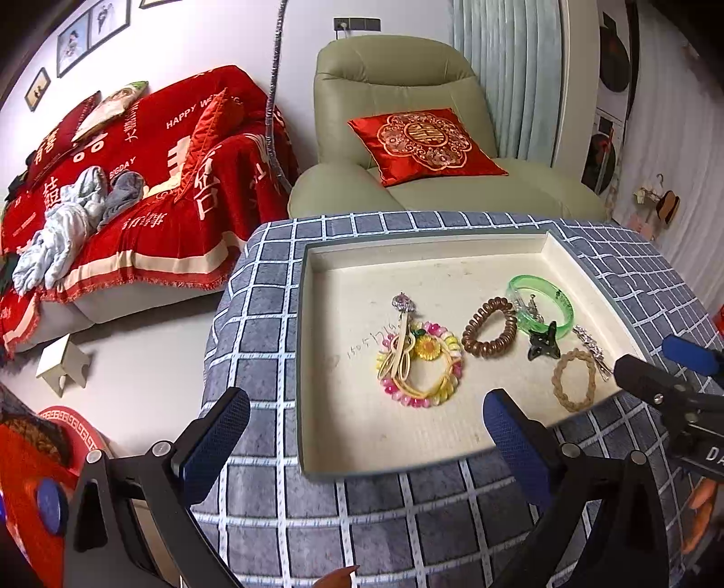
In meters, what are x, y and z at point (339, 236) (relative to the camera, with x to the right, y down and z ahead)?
(-0.032, -0.090, 0.339)

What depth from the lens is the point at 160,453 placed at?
0.193 ft

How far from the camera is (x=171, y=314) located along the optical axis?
1.014m

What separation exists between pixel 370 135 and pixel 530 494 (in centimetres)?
97.1

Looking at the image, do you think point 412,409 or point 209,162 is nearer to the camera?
point 412,409

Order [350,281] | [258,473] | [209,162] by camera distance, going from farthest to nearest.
[209,162] → [350,281] → [258,473]

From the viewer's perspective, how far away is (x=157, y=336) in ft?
3.086

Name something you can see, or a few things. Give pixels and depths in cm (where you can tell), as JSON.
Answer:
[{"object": "small white stool", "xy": [64, 362]}, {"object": "green bangle", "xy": [541, 304]}, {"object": "shallow cream tray", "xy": [407, 272], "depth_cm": 27.6}, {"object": "braided tan hair band", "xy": [573, 379]}, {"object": "flower", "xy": [428, 347], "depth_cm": 20.1}, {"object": "brown spiral hair tie", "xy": [490, 333]}]

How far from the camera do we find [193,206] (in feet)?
2.158

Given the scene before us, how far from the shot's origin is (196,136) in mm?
658

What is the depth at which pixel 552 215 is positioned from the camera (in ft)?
1.962

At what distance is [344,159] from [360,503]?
40.49 inches

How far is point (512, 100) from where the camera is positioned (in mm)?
838

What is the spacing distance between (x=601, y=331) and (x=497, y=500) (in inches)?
7.92

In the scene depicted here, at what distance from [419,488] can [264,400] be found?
4.80 inches

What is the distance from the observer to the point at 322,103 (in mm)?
868

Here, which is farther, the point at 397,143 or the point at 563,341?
the point at 397,143

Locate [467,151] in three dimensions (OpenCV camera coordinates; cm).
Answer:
(32.5, -50.2, 74.6)
